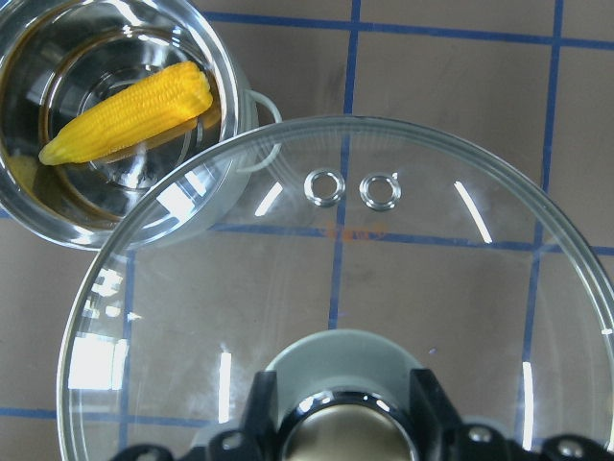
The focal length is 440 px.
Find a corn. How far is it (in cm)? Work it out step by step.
Position in the image: (171, 96)
Edges: (43, 163), (206, 81)
Apparent span = sqrt((206 - 43)^2 + (163 - 81)^2) = 182 px
Actual span: about 18.0 cm
Distance from the camera = focal length * actual span / apparent span = 440 * 18.0 / 182 = 43.5 cm
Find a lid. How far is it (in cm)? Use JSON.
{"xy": [393, 273], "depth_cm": 51.1}
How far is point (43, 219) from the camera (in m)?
0.391
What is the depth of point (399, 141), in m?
0.212
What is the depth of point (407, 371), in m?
0.150
